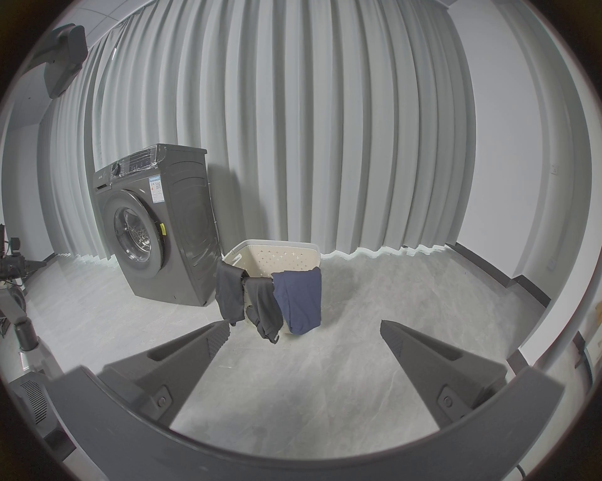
Query: How far away does the point at 253,306 sit from the point where this was shot? Give it in centimeters.
Result: 55.2 cm.
Query: how much farther is the point at 318,220 compared to the point at 290,374
Give it in centimeters.
Result: 72.4 cm.
Query: what is distance of the point at 283,336 to the camera
Give it in centimeters.
Result: 66.7 cm.
